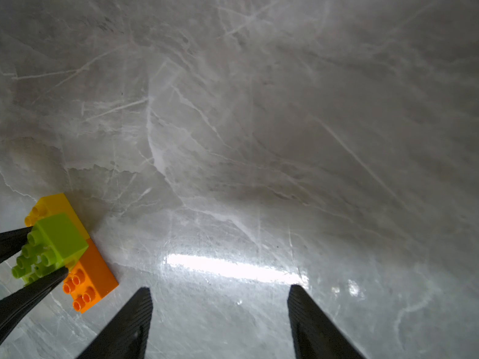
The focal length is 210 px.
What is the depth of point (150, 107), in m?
0.150
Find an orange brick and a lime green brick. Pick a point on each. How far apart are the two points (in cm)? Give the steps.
Orange brick: pixel (91, 281), depth ~ 16.9 cm
Lime green brick: pixel (56, 245), depth ~ 13.8 cm
Gap in the image plane ~ 3.6 cm
Depth gap = 16.9 - 13.8 = 3.1 cm
Straight-line distance = sqrt(gap in the image plane**2 + depth gap**2) = sqrt(3.6**2 + 3.1**2) = 4.8 cm
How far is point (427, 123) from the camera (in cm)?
10.1
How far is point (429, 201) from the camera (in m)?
0.104
